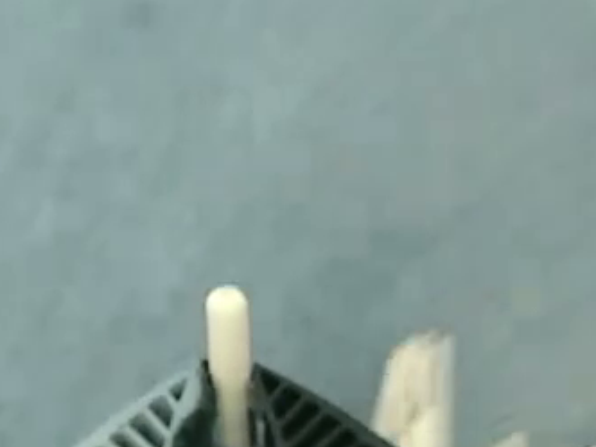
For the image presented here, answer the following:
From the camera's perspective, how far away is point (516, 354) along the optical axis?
28.8 cm

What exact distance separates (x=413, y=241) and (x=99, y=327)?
111mm

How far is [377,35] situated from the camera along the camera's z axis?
29.9 centimetres

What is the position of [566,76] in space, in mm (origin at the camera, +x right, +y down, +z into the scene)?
(108, -59, 331)

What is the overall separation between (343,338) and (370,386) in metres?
0.019

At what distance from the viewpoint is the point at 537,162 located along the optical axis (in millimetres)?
313

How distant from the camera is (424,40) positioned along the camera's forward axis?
307 millimetres

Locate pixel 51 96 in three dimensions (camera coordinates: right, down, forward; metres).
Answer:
(-0.071, -0.036, 0.240)

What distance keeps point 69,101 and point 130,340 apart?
7.2 centimetres

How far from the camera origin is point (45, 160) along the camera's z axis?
0.236 m

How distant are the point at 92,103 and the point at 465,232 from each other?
0.135 m

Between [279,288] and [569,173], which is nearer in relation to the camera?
[279,288]

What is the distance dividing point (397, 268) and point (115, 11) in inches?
4.79

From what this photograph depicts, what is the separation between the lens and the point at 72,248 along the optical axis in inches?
9.17

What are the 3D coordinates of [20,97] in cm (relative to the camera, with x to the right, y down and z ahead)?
(-7.9, -3.5, 23.6)

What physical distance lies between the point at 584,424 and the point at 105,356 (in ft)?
0.581

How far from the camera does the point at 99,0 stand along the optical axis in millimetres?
257

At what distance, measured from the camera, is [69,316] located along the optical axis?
0.228 metres

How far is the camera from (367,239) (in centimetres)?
27.2

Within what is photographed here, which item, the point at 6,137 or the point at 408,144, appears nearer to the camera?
the point at 6,137
